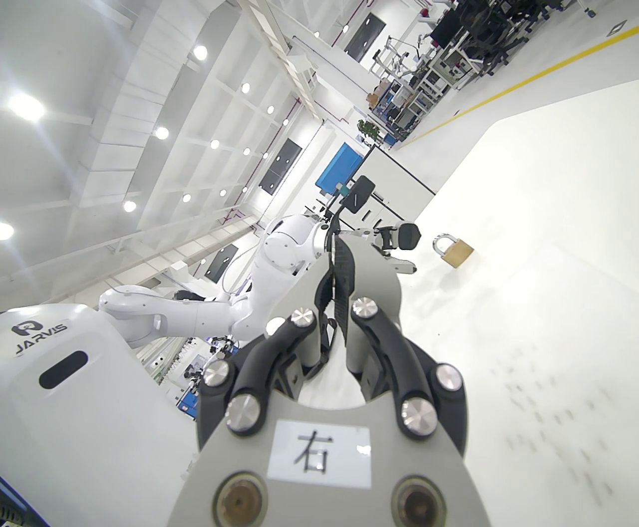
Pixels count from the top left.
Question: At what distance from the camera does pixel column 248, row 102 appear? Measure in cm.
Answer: Estimated at 485.0 cm.

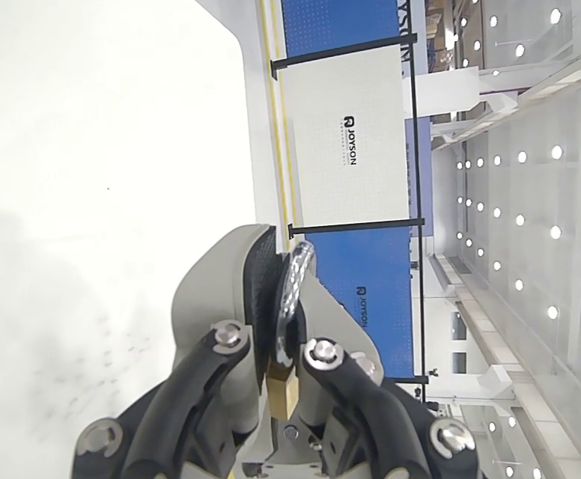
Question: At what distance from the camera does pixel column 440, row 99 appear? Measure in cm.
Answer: Estimated at 526.9 cm.

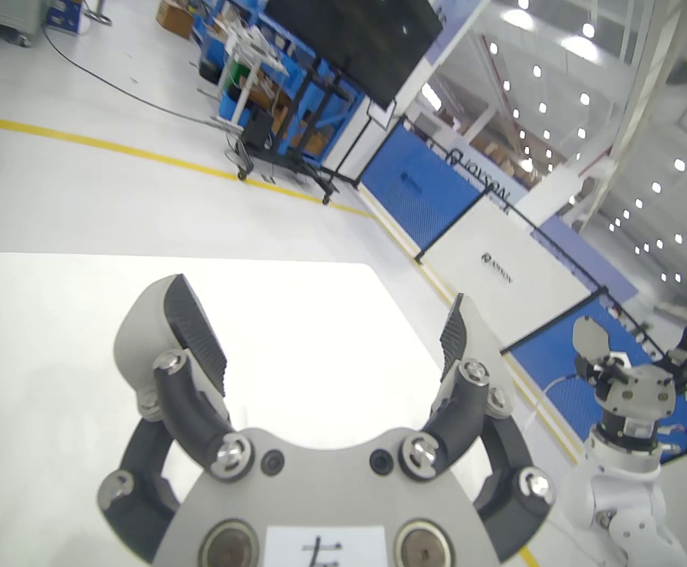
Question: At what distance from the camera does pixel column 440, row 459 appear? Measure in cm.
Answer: Estimated at 6.2 cm.

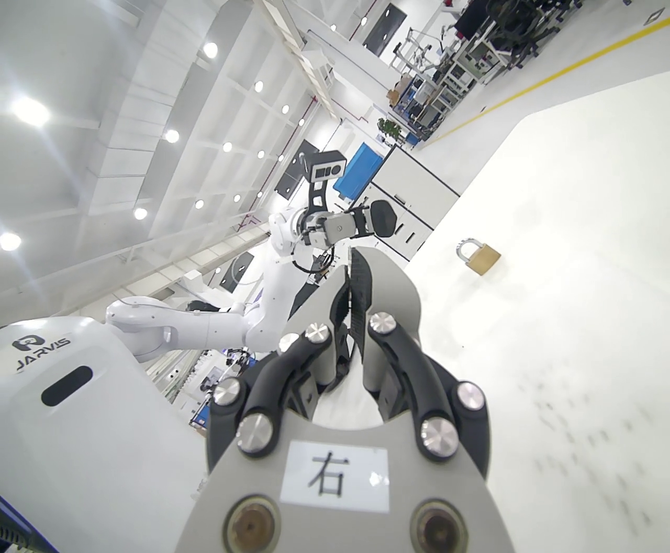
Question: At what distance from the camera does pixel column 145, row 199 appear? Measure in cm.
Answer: Estimated at 375.7 cm.

